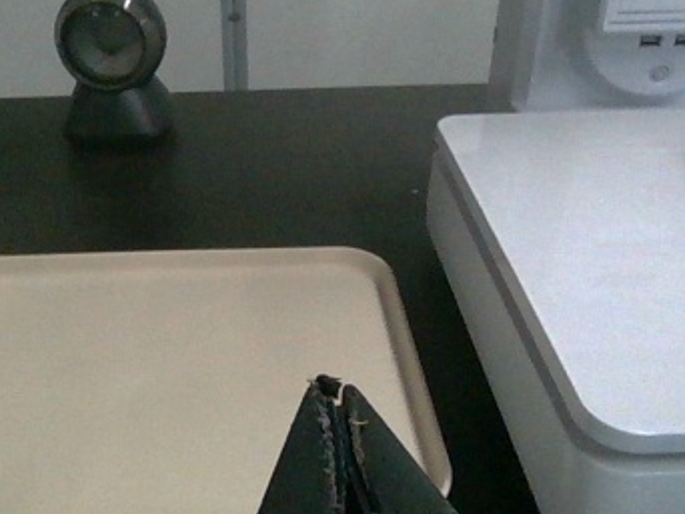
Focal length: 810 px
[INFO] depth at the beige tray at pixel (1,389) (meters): 0.422
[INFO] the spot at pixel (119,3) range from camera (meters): 0.639
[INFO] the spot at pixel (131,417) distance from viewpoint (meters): 0.410
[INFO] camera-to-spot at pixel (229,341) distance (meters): 0.463
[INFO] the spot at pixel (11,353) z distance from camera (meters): 0.449
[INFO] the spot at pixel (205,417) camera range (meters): 0.411
